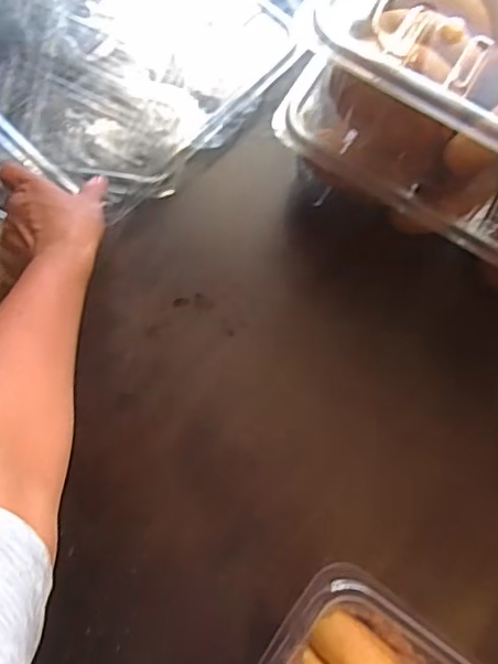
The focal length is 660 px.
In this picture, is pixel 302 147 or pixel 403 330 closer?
pixel 302 147

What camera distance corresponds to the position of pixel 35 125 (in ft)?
2.106

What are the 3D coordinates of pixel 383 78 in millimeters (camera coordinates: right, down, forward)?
(89, -169, 431)

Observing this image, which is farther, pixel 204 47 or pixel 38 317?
pixel 204 47

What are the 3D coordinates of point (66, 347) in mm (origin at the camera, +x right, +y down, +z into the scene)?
(-117, 9, 414)

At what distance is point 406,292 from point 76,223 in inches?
13.16

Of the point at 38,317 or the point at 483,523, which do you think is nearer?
the point at 38,317

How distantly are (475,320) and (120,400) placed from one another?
1.152 ft

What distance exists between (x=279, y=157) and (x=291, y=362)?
0.711 feet

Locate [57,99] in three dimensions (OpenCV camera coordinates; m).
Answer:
(-0.199, -0.242, 0.653)

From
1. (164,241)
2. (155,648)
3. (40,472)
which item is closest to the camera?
(40,472)

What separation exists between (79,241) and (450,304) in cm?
37.4

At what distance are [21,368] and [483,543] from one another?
0.442 metres

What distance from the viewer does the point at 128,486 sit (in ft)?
1.897

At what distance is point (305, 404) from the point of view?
2.006 feet

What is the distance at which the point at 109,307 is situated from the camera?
608mm

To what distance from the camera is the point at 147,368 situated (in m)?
0.602

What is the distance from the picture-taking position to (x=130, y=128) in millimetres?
657

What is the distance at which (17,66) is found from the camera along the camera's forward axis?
65.9 centimetres

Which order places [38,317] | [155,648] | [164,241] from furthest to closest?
[164,241] → [155,648] → [38,317]

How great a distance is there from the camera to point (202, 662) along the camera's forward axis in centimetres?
56.0

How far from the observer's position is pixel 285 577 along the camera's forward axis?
57.9 centimetres

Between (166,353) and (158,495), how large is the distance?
4.95 inches
